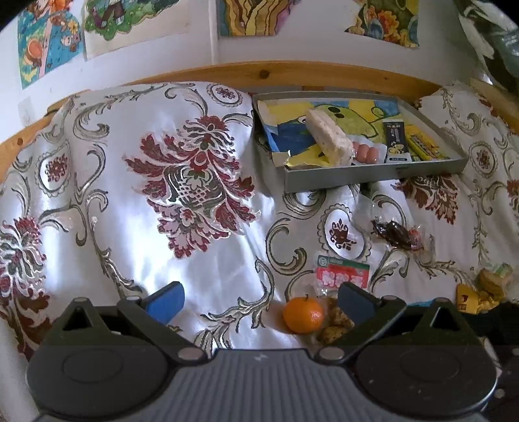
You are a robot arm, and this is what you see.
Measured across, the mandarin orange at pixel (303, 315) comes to 1.5 inches.
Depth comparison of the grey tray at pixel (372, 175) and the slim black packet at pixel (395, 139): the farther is the slim black packet.
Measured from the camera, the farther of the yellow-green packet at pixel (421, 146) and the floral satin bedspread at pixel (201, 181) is the yellow-green packet.
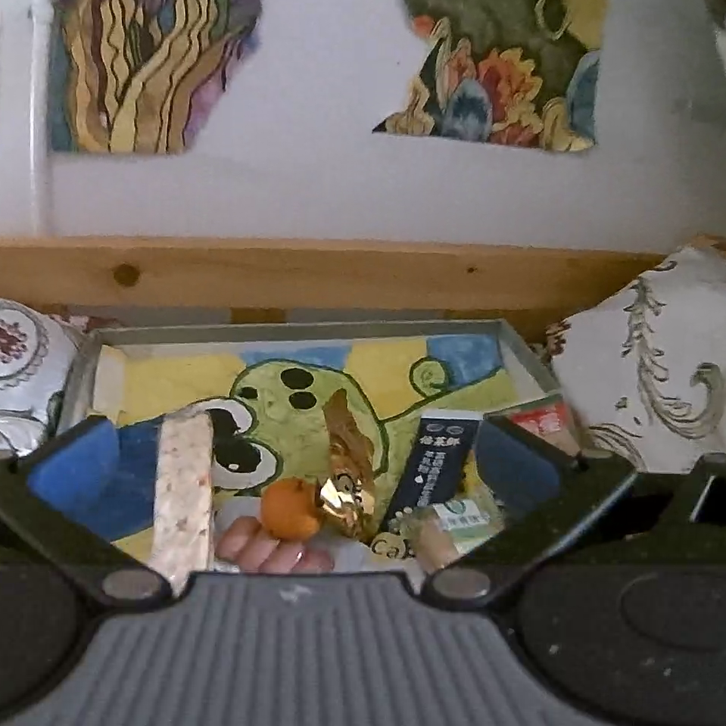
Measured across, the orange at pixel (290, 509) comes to 1.3 inches.
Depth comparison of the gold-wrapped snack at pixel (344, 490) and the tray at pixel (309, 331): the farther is the tray.
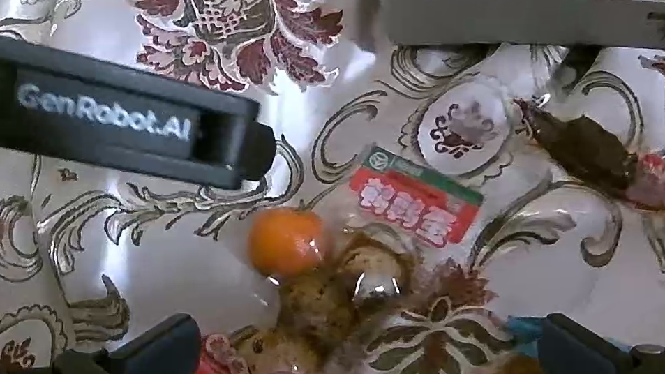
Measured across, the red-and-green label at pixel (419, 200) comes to 1.2 inches.
